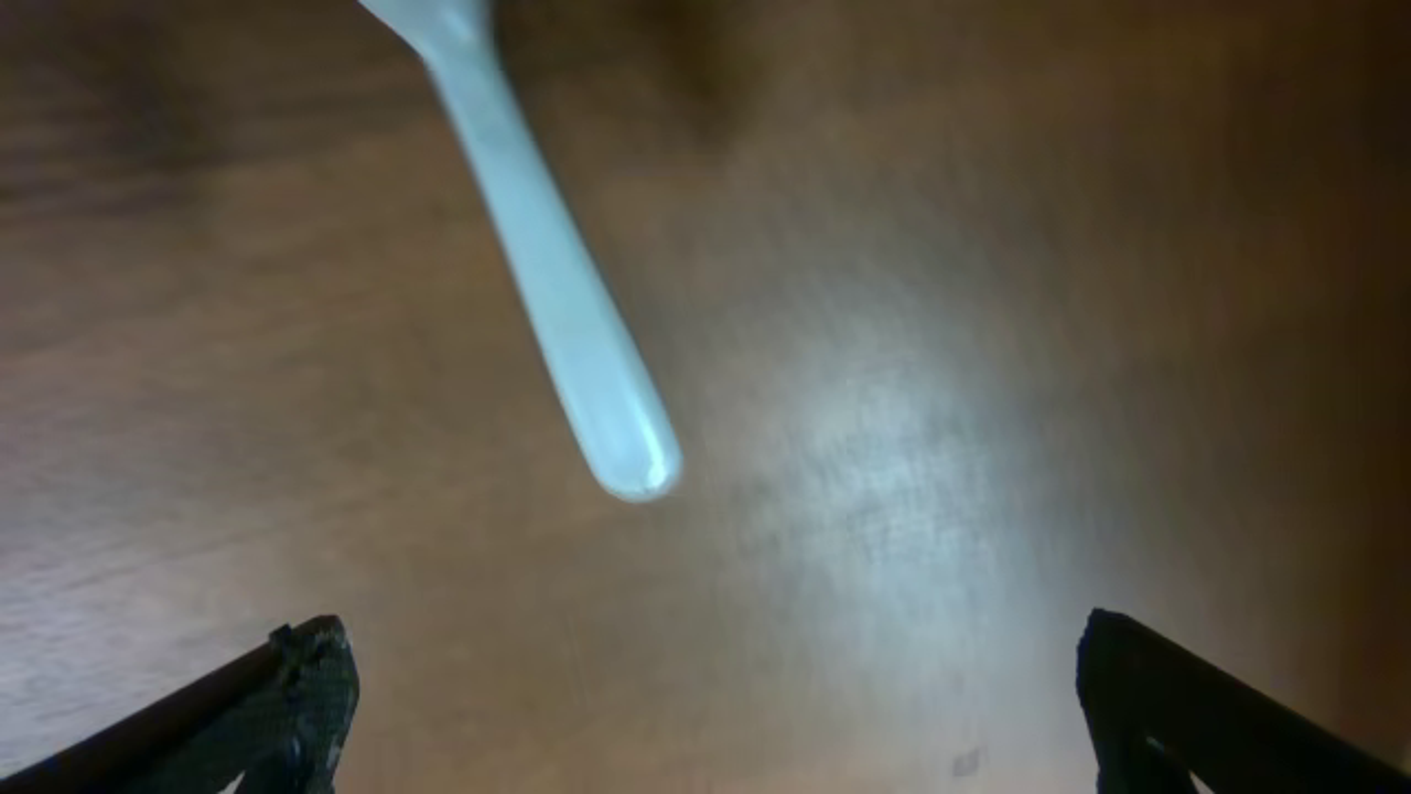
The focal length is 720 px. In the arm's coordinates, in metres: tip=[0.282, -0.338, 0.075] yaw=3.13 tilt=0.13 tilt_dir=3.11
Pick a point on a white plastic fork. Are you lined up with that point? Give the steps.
White plastic fork: pixel (620, 422)
Where the gripper would land: (658, 410)
Gap right in the picture ≈ -0.008 m
Gap up in the picture ≈ -0.002 m
Picture right, in the arm's axes = (cos(yaw), sin(yaw)) = (cos(3.13), sin(3.13)) = (-1.000, 0.012)
Picture up, in the arm's axes = (-sin(yaw), cos(yaw)) = (-0.012, -1.000)
Move = gap right × picture right + gap up × picture up = -0.008 × (-1.000, 0.012) + (-0.002) × (-0.012, -1.000) = (0.008, 0.002) m
New position = tip + move = (0.282, -0.338) + (0.008, 0.002) = (0.290, -0.336) m
Length of the move = √(0.008² + 0.002²) = 0.008 m
Lined up (within 0.02 m)? 0.008 < 0.02, so yes
